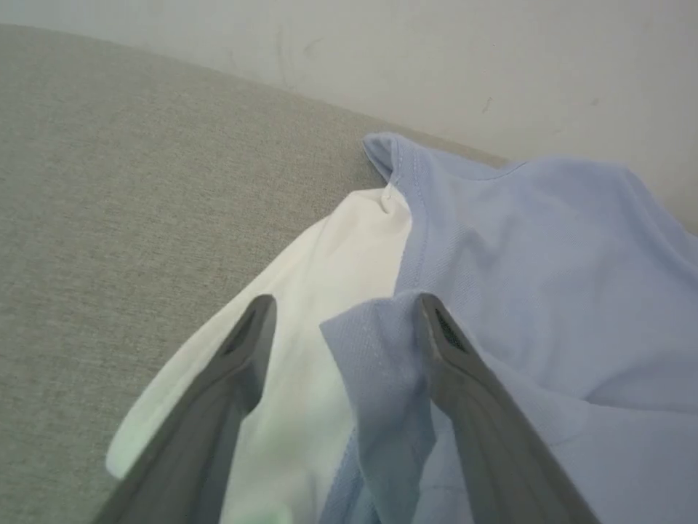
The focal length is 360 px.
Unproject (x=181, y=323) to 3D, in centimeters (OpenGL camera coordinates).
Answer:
(-7.0, -2.6, -15.3)

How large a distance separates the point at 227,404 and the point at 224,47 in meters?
0.481

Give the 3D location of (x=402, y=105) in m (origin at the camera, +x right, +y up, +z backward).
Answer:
(0.070, 0.205, -0.462)

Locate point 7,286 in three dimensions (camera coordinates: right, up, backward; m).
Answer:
(-0.139, -0.010, -0.145)

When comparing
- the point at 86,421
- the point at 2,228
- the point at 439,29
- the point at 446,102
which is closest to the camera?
the point at 86,421

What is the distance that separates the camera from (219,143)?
0.237m

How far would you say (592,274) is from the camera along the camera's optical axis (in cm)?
22.4

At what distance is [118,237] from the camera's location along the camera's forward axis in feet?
0.559

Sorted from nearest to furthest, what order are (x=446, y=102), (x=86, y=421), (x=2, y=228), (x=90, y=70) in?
(x=86, y=421)
(x=2, y=228)
(x=90, y=70)
(x=446, y=102)

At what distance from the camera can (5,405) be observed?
0.122 m

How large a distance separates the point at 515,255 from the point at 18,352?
24.3 centimetres

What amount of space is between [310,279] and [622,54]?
0.464 metres

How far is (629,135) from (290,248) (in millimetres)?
516

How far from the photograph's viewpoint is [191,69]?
0.976 ft

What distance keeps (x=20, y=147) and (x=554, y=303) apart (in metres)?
0.310

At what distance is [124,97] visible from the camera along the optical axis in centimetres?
24.7

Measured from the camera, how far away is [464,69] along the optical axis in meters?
0.418

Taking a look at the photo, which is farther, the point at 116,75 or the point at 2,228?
the point at 116,75

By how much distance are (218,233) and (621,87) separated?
498mm

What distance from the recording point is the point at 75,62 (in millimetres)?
264

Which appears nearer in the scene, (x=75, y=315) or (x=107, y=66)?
(x=75, y=315)

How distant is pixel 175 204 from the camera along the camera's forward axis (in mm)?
192

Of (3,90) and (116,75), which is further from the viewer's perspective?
(116,75)
